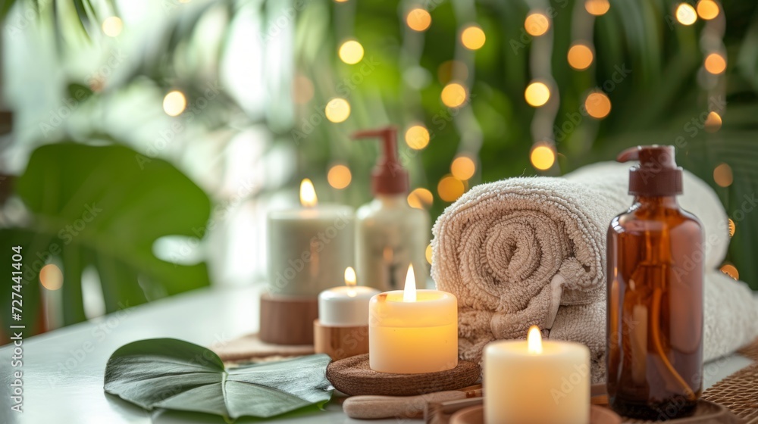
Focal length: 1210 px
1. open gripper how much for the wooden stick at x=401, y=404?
1.5 cm.
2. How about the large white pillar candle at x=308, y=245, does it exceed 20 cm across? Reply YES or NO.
NO.
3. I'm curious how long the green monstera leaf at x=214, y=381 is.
17.9 cm.
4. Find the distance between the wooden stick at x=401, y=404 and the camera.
90.3 cm.
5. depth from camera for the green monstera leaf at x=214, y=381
96.7 cm.
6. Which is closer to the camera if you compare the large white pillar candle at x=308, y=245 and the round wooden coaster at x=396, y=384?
The round wooden coaster.
